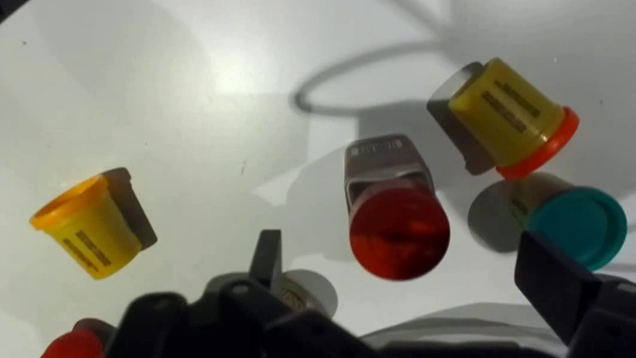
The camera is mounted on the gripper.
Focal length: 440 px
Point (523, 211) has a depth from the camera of 26.7 centimeters.
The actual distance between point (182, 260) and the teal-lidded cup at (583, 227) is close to 26.7 centimeters.
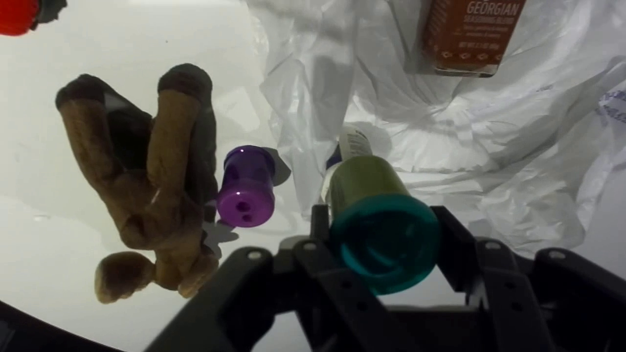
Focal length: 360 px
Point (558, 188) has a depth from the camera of 27.9 centimeters.
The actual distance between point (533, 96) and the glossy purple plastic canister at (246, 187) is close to 23.8 centimeters.
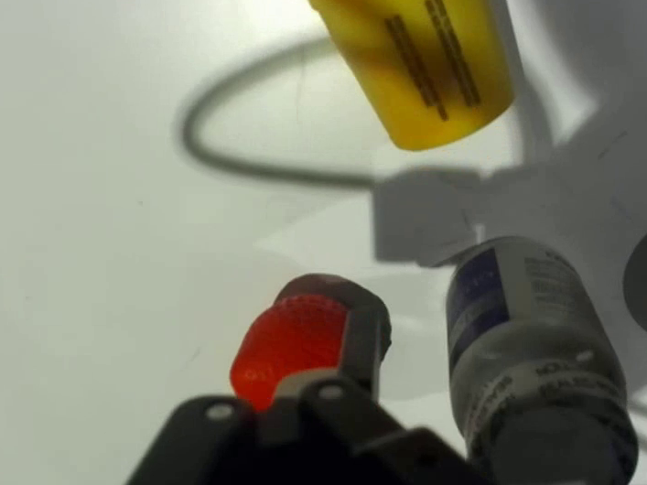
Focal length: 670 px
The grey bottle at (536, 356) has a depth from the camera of 15.1 centimeters.
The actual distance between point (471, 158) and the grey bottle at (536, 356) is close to 8.0 centimeters.
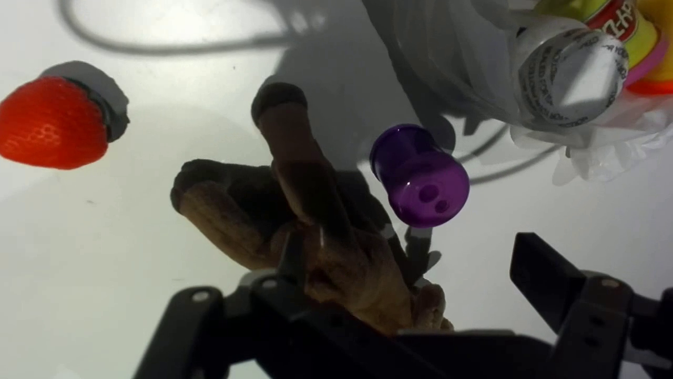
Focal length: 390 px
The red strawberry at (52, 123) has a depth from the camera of 17.6 centimeters.
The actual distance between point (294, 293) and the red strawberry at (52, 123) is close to 14.8 centimeters.
